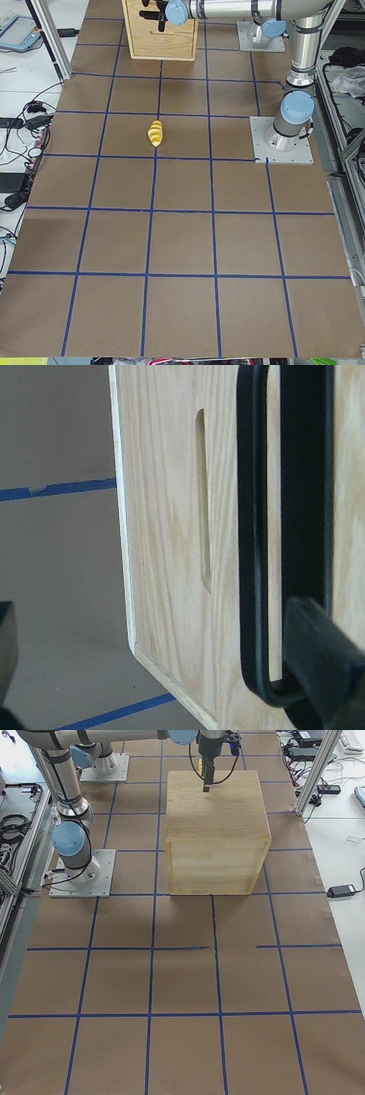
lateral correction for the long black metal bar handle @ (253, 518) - right
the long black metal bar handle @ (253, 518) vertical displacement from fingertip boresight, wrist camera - 2.7 centimetres up
